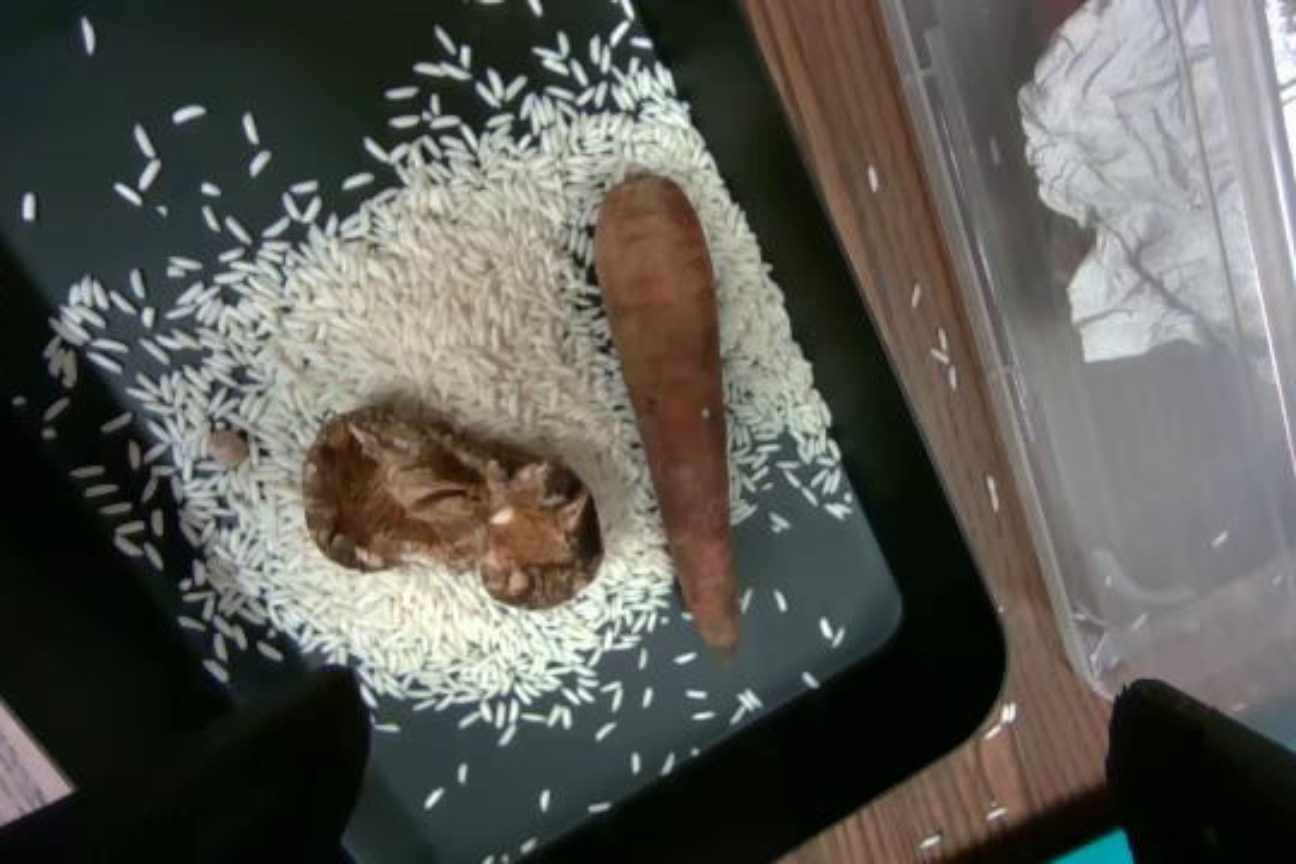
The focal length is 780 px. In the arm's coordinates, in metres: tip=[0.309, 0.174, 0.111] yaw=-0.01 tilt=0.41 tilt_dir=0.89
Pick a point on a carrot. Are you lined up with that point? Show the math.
Carrot: pixel (651, 248)
Going straight down, the gripper lands at: (624, 503)
Gap right in the image ≈ 0.004 m
Gap up in the image ≈ 0.063 m
Image right, in the arm's axes = (cos(yaw), sin(yaw)) = (cos(-0.01), sin(-0.01)) = (1.000, -0.010)
Image up, in the arm's axes = (-sin(yaw), cos(yaw)) = (0.010, 1.000)
Move = gap right * image right + gap up * image up = 0.004 * (1.000, -0.010) + 0.063 * (0.010, 1.000) = (0.005, 0.063) m
New position = tip + move = (0.309, 0.174) + (0.005, 0.063) = (0.314, 0.237) m
Length of the move = sqrt(0.005^2 + 0.063^2) = 0.063 m
Lined up (within 0.02 m)? 0.063 >= 0.02, so no
